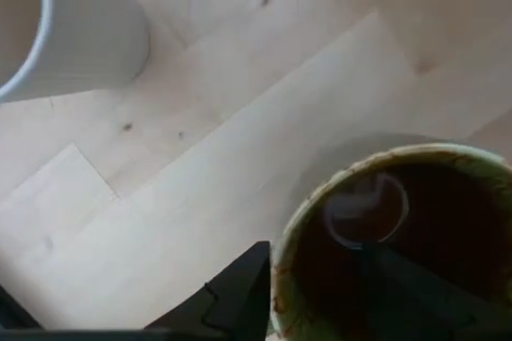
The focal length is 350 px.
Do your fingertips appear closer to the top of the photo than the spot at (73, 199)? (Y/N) N
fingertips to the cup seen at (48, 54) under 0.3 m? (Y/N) Y
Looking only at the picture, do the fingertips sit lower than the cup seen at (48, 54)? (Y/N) Y
